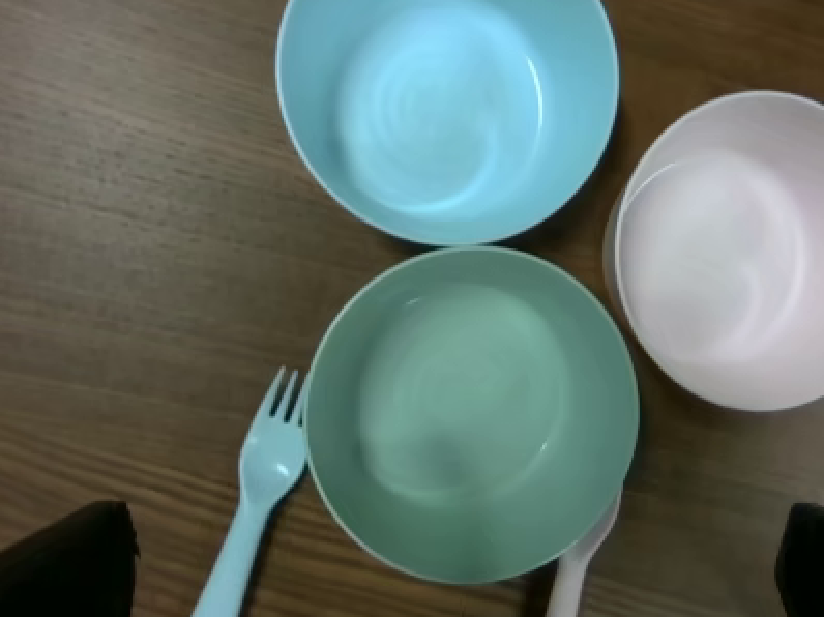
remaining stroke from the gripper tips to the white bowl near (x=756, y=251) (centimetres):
20.4
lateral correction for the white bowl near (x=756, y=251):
right
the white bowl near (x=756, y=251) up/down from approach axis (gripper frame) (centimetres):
4.0 down
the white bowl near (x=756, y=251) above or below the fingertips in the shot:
above
